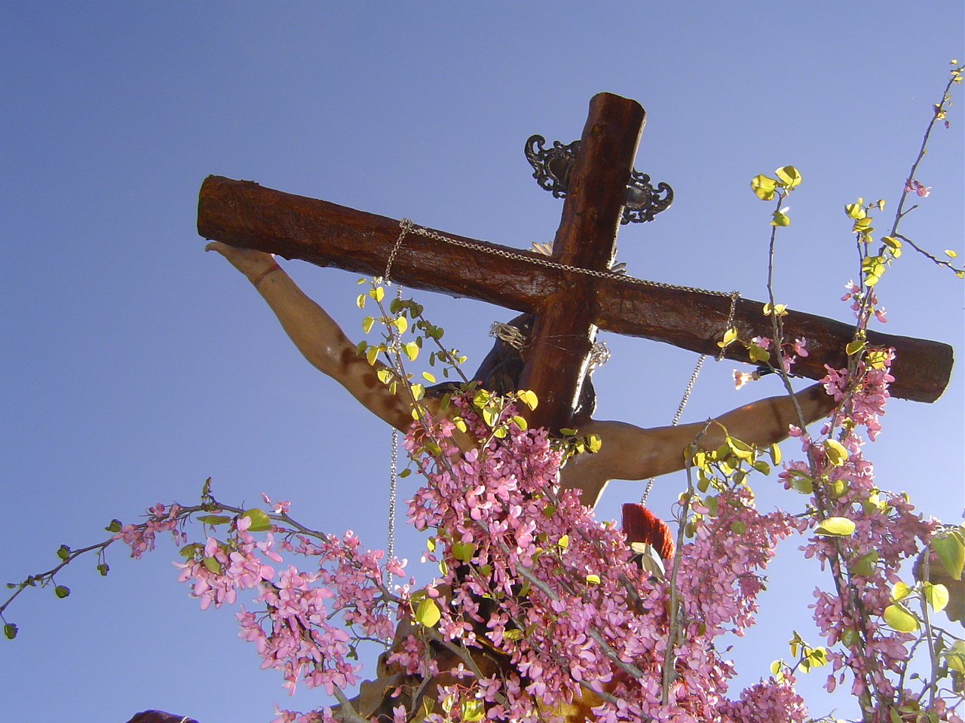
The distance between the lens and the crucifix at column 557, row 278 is 2628 mm.
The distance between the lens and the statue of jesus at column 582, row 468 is 2569 mm.
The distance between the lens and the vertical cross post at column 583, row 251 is 2675 mm.
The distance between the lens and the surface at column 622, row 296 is 2635 mm.
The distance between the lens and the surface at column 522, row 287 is 2614 mm.
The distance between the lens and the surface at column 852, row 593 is 1778 mm.
